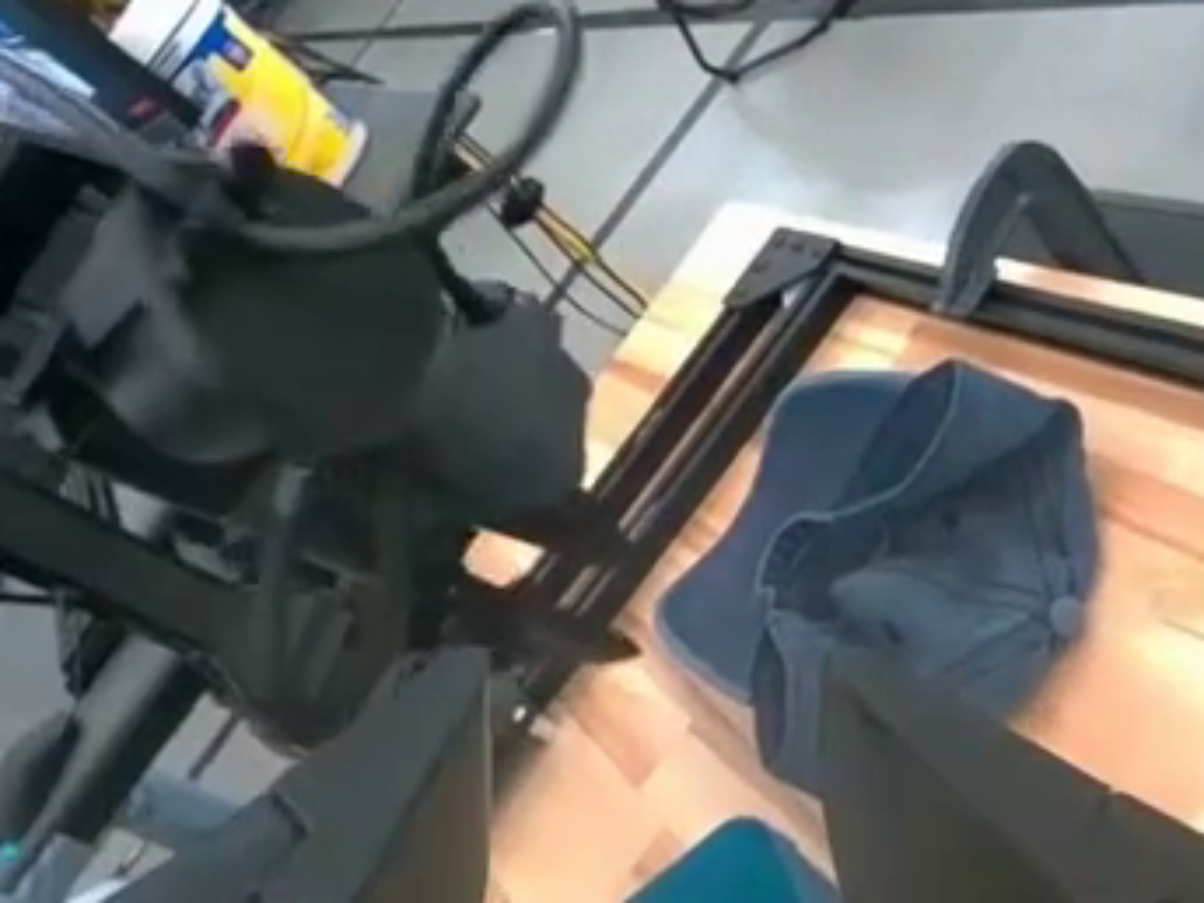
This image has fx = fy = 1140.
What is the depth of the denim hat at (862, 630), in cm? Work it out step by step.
Physical span: about 19.1 cm
Endpoints: (777, 774), (1010, 383)
Span in the image = sqrt((1010 - 777)^2 + (774 - 383)^2) = 455 px
Distance from the camera = focal length * physical span / span in the image = 1140 * 19.1 / 455 = 47.9 cm
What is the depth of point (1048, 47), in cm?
206.5
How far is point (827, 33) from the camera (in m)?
2.650
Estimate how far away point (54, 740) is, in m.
0.990
